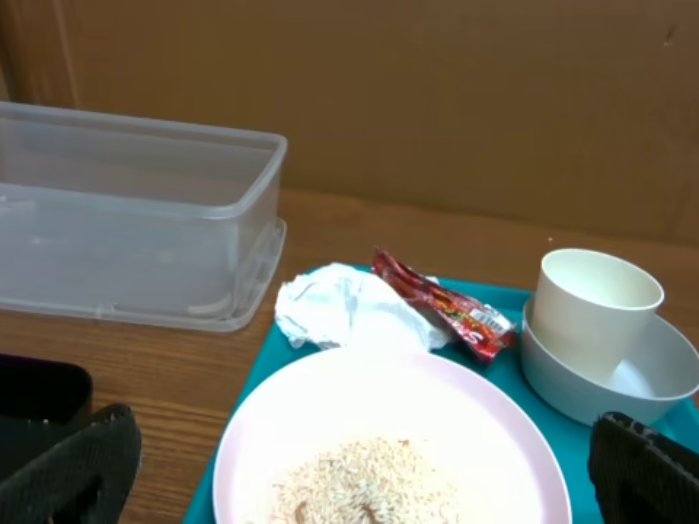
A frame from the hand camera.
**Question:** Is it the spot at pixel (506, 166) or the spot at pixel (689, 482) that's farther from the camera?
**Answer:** the spot at pixel (506, 166)

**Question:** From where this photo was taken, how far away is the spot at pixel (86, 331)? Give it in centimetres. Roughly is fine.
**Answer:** about 36 cm

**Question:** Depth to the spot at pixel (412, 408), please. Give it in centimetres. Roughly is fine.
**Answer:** about 29 cm

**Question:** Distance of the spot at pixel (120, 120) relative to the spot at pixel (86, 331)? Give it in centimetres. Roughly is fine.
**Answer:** about 21 cm

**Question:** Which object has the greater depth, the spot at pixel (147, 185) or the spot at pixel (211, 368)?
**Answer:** the spot at pixel (147, 185)

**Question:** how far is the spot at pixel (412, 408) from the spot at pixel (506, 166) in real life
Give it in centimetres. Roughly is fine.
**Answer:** about 38 cm

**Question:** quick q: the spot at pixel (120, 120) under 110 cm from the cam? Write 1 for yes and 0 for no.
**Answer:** 1

